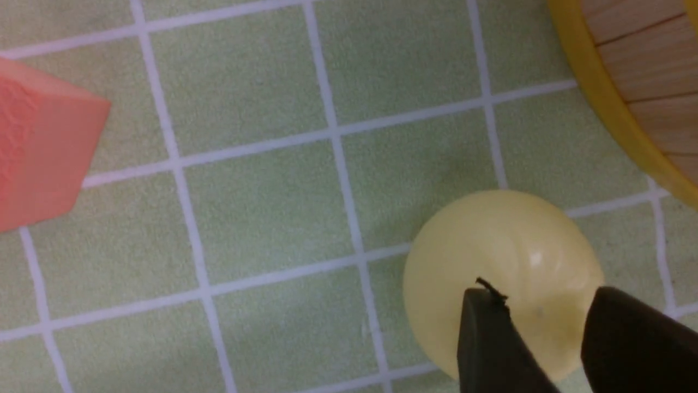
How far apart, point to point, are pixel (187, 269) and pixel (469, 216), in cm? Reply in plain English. The distance from pixel (187, 269) to pixel (469, 216) is 8.6 centimetres.
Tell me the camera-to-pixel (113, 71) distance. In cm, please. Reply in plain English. Along the camera's viewing axis, pixel (113, 71) is 14.5 centimetres out.
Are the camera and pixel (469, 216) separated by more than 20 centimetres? nope
